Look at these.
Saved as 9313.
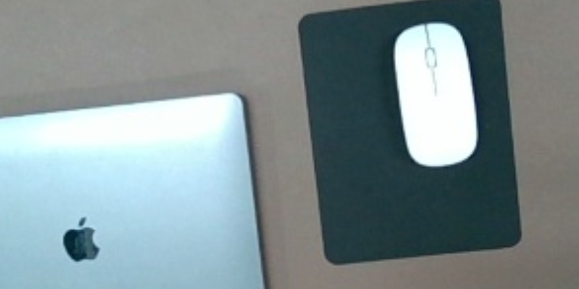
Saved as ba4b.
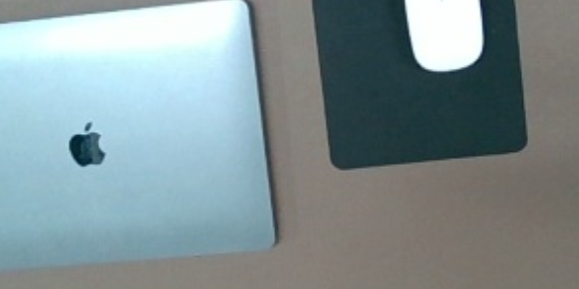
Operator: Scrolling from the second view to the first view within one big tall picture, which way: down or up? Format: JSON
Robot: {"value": "up"}
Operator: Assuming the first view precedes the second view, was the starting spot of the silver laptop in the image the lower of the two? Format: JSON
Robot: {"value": "yes"}
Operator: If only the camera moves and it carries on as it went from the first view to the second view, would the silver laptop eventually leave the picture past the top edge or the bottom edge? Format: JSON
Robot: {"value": "the top edge"}
